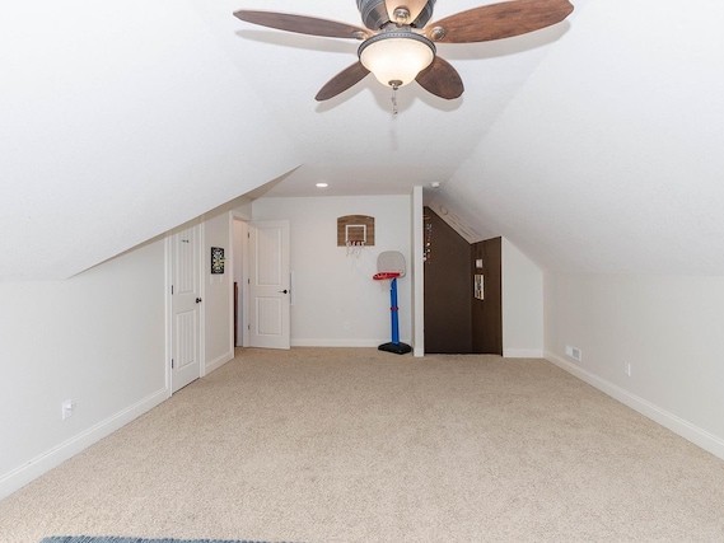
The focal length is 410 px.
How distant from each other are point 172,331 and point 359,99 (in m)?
2.93

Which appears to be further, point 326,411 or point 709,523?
point 326,411

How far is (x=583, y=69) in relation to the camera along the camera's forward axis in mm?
2160

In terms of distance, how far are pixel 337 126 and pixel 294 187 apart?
259 cm

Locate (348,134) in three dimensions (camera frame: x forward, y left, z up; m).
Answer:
(3.51, 0.12, 1.19)

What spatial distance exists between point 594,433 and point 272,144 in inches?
136

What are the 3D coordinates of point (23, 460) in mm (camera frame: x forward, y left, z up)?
(2433, 2048, -1146)

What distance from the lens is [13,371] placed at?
2.39 metres

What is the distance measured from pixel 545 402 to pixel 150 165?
3.83 metres

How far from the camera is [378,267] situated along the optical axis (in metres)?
6.40

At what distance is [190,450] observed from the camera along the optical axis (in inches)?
112

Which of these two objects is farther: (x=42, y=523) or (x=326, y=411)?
(x=326, y=411)

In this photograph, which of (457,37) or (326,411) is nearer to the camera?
(457,37)

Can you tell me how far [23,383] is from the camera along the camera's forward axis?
246 cm

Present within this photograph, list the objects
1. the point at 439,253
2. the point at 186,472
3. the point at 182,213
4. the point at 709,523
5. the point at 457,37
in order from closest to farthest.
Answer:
the point at 457,37 < the point at 709,523 < the point at 186,472 < the point at 182,213 < the point at 439,253

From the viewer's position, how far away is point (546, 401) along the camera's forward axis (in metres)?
3.92

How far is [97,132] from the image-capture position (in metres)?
1.92

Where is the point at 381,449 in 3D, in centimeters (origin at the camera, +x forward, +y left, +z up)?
(289, -13, -126)

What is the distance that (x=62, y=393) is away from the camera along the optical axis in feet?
9.00

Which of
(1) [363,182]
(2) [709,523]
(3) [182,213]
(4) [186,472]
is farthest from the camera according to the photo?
(1) [363,182]

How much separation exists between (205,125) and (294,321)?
4.48 m

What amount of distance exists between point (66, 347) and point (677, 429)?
177 inches

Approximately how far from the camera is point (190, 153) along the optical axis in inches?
104
